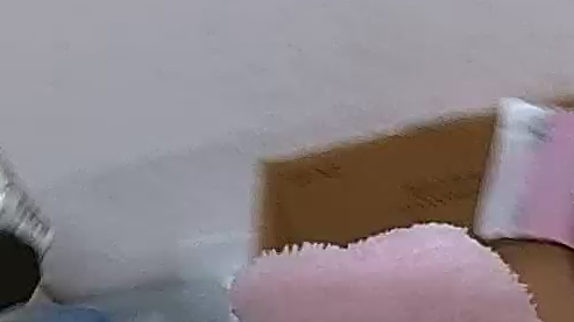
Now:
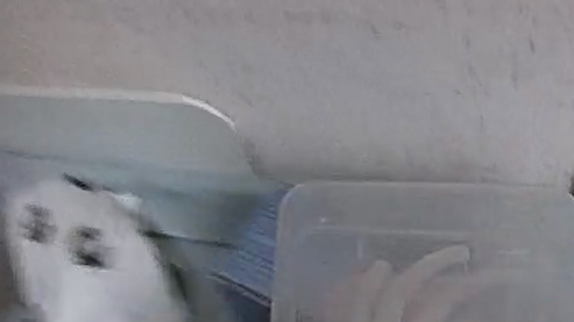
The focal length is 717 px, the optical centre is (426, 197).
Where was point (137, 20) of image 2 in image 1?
out of view
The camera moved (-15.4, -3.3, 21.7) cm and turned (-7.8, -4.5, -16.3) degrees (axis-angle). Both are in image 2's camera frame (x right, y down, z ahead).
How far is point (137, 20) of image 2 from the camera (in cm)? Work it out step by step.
Match in image 1: out of view, so can't triangulate
Estimated depth ≈ 20.9 cm
